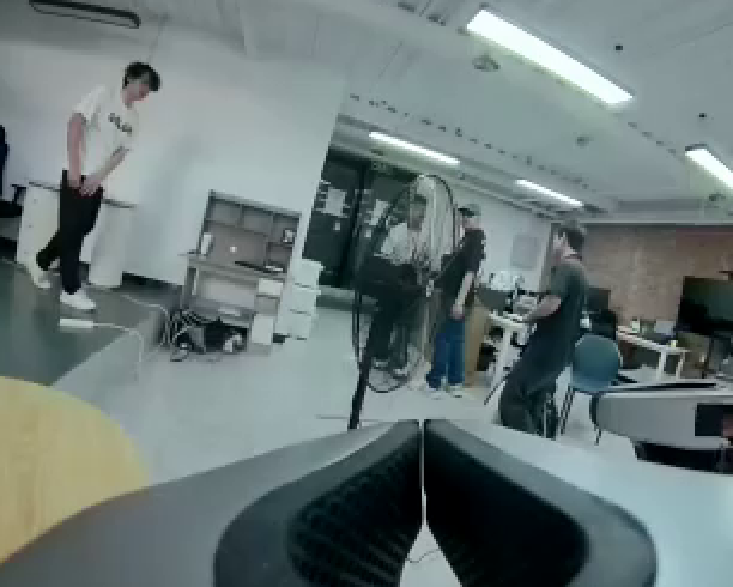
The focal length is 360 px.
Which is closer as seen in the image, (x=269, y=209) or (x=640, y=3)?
(x=640, y=3)

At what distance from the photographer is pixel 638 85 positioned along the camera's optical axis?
222.1cm

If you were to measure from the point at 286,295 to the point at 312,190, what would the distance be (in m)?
1.156

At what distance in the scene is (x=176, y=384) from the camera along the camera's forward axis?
7.783 feet

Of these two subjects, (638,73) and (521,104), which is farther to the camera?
(521,104)

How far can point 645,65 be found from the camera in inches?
76.87

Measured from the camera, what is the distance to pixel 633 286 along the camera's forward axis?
4.943 meters

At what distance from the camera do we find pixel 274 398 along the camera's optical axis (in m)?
2.599

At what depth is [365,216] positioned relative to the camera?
5.407 m

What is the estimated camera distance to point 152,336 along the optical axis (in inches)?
107.24

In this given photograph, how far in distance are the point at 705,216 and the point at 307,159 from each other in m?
5.649

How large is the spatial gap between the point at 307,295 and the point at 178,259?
144.6cm

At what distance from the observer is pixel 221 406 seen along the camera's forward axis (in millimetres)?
2297

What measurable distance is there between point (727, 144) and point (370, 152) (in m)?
4.523

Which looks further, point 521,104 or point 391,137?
point 391,137

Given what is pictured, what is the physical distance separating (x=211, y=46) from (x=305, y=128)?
1.335 meters

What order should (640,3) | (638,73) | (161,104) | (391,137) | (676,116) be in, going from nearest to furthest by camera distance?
(640,3) → (638,73) → (676,116) → (161,104) → (391,137)

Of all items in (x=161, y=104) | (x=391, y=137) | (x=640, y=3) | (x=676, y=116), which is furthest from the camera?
(x=391, y=137)

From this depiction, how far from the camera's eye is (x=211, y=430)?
6.609ft

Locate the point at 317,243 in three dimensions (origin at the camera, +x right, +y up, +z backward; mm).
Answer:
(-737, 740, -5343)

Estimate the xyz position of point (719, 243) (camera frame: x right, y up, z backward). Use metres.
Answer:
(5.187, 0.608, -3.855)

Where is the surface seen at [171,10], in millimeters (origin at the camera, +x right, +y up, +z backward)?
(-2042, 2725, -2791)

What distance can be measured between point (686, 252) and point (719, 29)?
13.701ft
